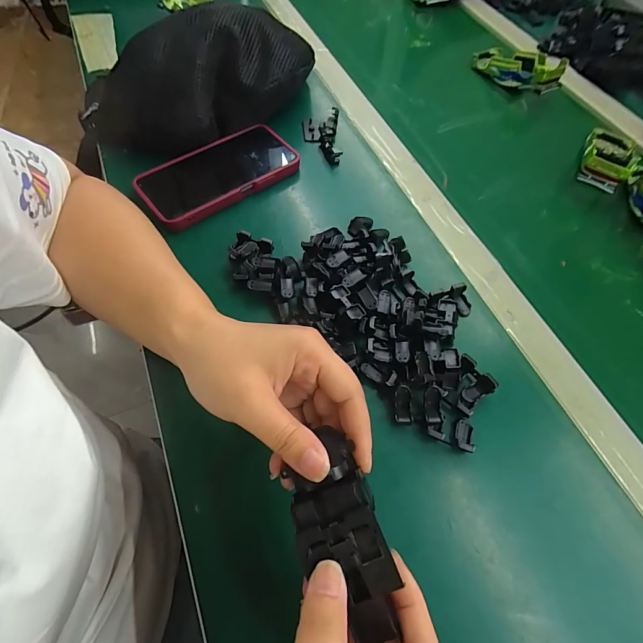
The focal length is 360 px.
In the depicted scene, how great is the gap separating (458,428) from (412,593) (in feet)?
0.415

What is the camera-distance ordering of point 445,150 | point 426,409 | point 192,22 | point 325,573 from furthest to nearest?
point 445,150 → point 192,22 → point 426,409 → point 325,573

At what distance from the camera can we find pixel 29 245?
8.92 inches

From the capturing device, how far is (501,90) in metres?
0.510

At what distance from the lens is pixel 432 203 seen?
0.391m

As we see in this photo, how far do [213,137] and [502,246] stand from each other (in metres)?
0.340

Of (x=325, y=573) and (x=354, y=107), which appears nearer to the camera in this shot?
(x=325, y=573)

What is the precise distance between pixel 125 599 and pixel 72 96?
2.863 ft

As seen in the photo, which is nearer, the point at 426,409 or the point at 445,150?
the point at 426,409

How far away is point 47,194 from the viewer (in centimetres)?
24.9

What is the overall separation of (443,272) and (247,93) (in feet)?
0.951

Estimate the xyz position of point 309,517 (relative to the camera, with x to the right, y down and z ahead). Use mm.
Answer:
(-6, 101, 185)

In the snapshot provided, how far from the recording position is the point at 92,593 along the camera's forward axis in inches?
10.45

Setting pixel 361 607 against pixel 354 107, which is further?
pixel 354 107

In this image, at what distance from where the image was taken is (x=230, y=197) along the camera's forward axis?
0.368m

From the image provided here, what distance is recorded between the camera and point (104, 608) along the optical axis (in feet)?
0.902

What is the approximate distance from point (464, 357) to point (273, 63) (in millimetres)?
377

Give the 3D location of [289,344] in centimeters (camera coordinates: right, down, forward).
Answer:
(-1.8, 1.3, 19.9)

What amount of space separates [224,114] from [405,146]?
0.213 m

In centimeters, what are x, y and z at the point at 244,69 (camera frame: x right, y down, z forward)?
(-8.5, -27.7, 39.2)

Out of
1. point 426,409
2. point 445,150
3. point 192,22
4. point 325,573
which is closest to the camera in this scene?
point 325,573

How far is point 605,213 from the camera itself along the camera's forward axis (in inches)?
16.45

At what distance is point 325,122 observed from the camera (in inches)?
17.42
